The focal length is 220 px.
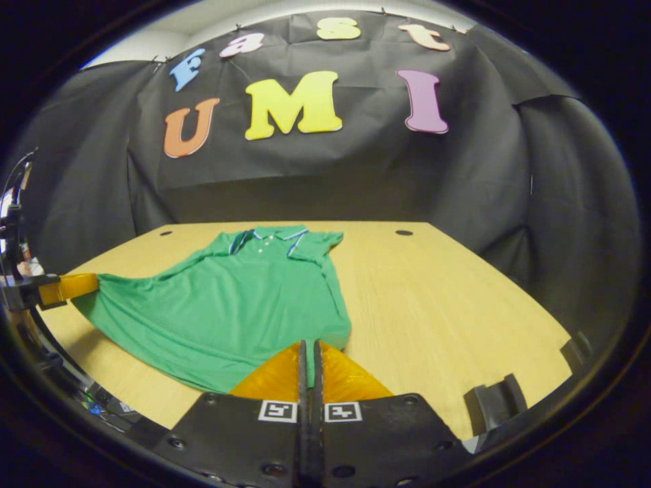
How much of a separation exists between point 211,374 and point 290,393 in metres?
0.163

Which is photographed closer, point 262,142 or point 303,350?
point 303,350

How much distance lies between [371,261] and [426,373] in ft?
0.965

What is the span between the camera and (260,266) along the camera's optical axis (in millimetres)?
426

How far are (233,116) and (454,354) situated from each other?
3.217 feet

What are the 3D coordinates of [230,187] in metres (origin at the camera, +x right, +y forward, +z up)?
(-0.349, 0.722, 0.241)

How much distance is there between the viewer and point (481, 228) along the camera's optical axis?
627 mm

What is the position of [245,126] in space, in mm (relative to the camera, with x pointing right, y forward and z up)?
(-288, 648, 497)

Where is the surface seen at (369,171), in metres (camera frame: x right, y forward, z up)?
(0.147, 0.661, 0.270)

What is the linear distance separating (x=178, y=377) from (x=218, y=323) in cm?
11.4

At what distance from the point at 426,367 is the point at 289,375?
182 mm

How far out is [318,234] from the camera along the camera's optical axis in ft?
1.978

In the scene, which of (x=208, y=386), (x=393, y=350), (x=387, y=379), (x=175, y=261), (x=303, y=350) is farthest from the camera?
(x=175, y=261)

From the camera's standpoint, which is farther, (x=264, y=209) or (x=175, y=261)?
(x=264, y=209)

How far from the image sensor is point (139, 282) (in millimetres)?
318

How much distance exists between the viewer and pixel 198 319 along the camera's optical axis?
26.0 cm

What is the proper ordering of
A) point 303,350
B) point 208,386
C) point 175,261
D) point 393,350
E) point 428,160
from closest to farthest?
point 303,350 → point 208,386 → point 393,350 → point 175,261 → point 428,160

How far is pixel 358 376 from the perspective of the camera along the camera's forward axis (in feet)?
0.300

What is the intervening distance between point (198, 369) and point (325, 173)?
26.51 inches

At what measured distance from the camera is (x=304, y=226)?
66.5 centimetres

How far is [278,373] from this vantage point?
0.308 feet

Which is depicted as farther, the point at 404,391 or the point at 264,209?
the point at 264,209

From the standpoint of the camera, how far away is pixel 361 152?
0.631 m
